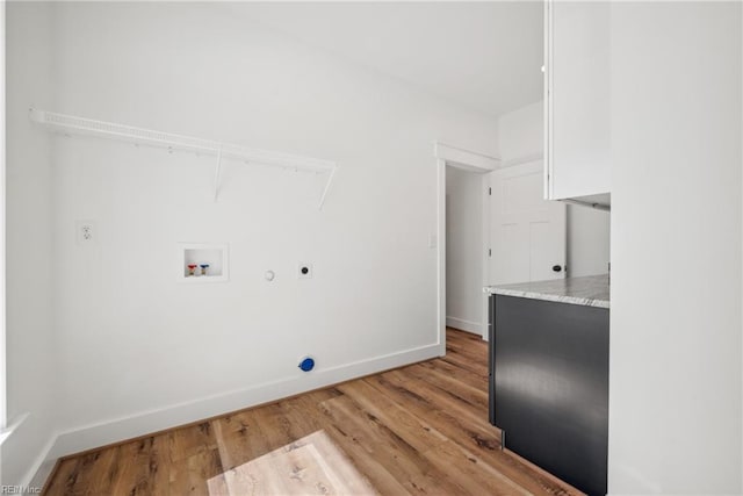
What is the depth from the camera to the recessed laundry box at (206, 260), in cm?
194.7
